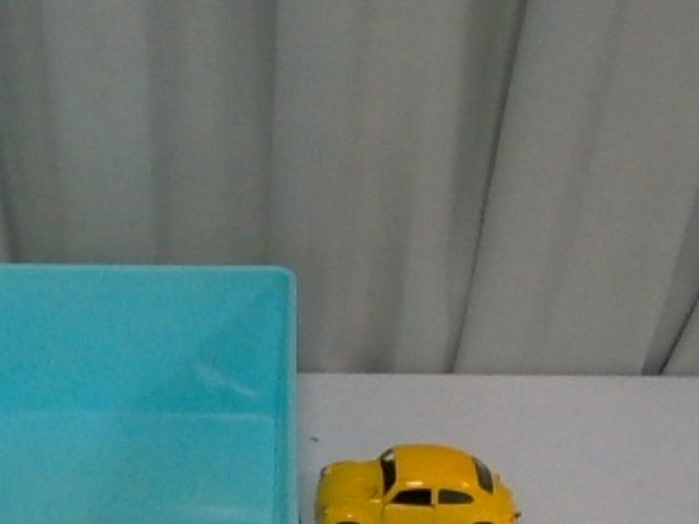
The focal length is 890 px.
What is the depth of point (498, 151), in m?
0.512
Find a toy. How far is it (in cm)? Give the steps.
Position in the image: (425, 491)
Opposite edges: (317, 494), (511, 497)
Size in the image = √((511 - 317)² + (497 - 494)²) = 194 px
Actual size ≈ 10.2 cm
Depth = focal length × actual size / size in the image = 890 × 10.2 / 194 = 46.8 cm
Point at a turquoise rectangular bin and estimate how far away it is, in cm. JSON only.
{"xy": [89, 412], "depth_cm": 56.0}
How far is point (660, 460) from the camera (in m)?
0.536
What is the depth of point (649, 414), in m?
0.580
